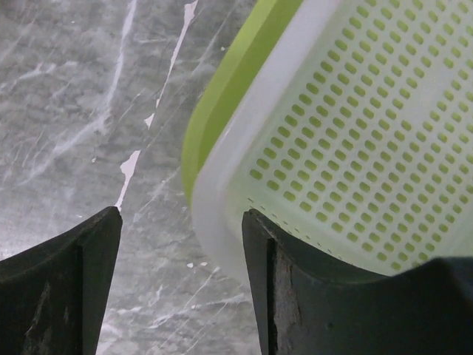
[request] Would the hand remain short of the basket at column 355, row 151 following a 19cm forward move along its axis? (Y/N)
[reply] N
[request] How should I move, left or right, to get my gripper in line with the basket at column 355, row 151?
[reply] right
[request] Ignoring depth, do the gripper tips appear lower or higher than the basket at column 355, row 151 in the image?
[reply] lower
